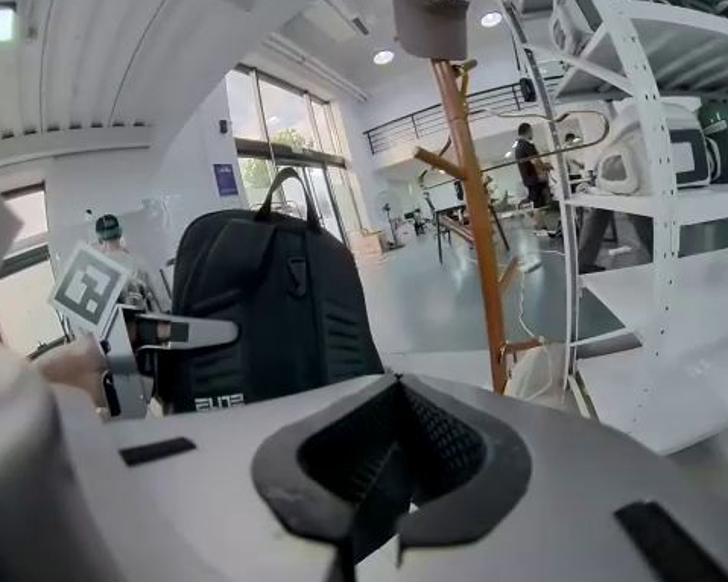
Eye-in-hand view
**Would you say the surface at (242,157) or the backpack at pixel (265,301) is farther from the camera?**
the surface at (242,157)

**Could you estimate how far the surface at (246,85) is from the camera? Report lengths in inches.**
121.1 in

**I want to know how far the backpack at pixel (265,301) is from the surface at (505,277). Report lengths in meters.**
0.389 m

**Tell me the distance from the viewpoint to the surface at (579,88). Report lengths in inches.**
16.2 in

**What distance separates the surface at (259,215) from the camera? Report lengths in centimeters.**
27.6 cm

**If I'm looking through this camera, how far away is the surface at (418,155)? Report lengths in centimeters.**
25.3 cm

